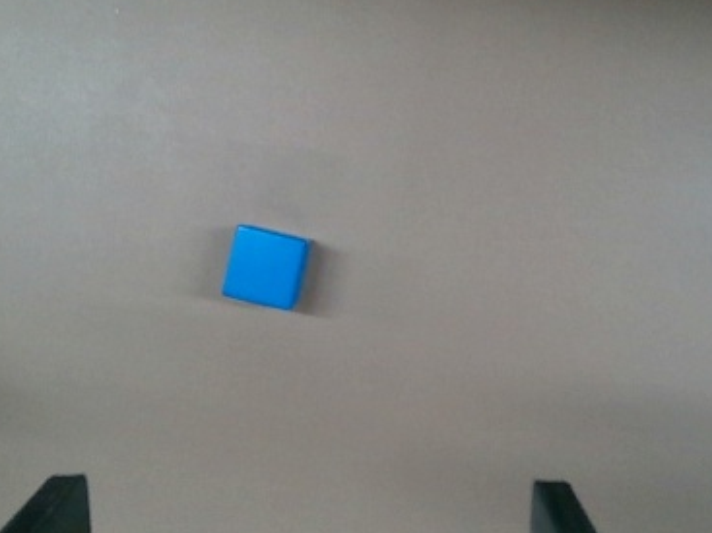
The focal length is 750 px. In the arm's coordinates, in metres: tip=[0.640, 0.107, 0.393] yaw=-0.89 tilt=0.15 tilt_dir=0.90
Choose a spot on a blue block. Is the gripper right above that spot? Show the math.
Blue block: at (266, 272)
Spot straight below the gripper: (366, 321)
Gap right in the picture ≈ -0.066 m
Gap up in the picture ≈ 0.039 m
Picture right, in the arm's axes = (cos(yaw), sin(yaw)) = (cos(-0.89), sin(-0.89)) = (0.629, -0.777)
Picture up, in the arm's axes = (-sin(yaw), cos(yaw)) = (0.777, 0.629)
Move = gap right × picture right + gap up × picture up = -0.066 × (0.629, -0.777) + 0.039 × (0.777, 0.629) = (-0.011, 0.076) m
Goal = tip + move = (0.640, 0.107) + (-0.011, 0.076) = (0.629, 0.183) m
Length of the move = √((-0.011)² + 0.076²) = 0.077 m
Lined up (within 0.02 m)? 0.077 ≥ 0.02, so no
